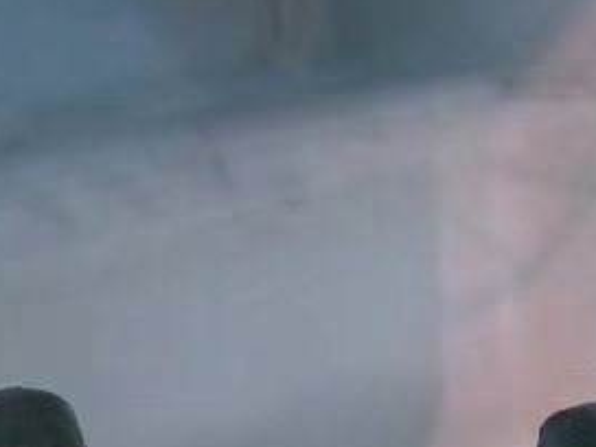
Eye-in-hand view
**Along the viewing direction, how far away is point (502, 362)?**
Around 499mm

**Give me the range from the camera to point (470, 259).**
Around 475mm

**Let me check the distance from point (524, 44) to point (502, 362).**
Around 169mm

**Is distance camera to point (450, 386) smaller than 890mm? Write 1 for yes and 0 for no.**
1

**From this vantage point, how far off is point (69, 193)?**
Around 334mm

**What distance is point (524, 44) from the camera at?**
Around 472mm

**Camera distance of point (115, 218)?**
Around 339mm

